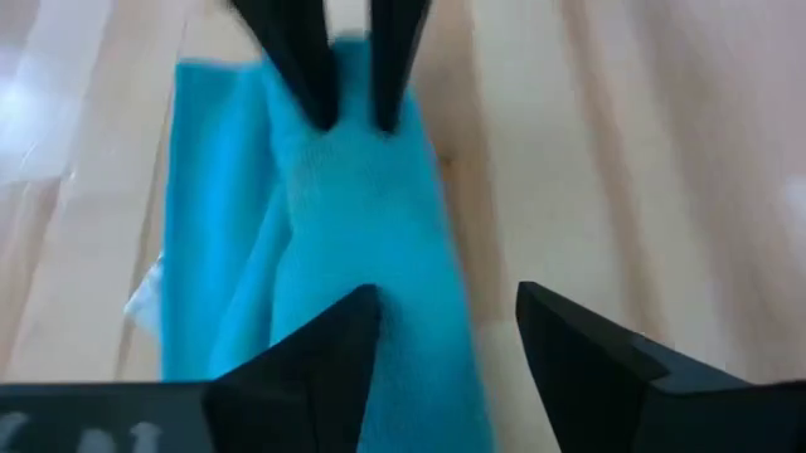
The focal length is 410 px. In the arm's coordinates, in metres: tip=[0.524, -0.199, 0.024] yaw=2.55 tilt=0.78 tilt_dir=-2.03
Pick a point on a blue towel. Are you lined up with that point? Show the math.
Blue towel: pixel (261, 195)
Spot straight below the gripper: (444, 302)
Offset right in the image ≈ -0.068 m
Offset up in the image ≈ 0.048 m
Image right, in the arm's axes = (cos(yaw), sin(yaw)) = (cos(2.55), sin(2.55)) = (-0.830, 0.558)
Image up, in the arm's axes = (-sin(yaw), cos(yaw)) = (-0.558, -0.830)
Move = offset right × image right + offset up × image up = -0.068 × (-0.830, 0.558) + 0.048 × (-0.558, -0.830) = (0.030, -0.078) m
New position = tip + move = (0.524, -0.199) + (0.030, -0.078) = (0.554, -0.277) m
Distance to move = √(0.030² + (-0.078)²) = 0.084 m
Lined up (within 0.02 m)? 0.084 ≥ 0.02, so no
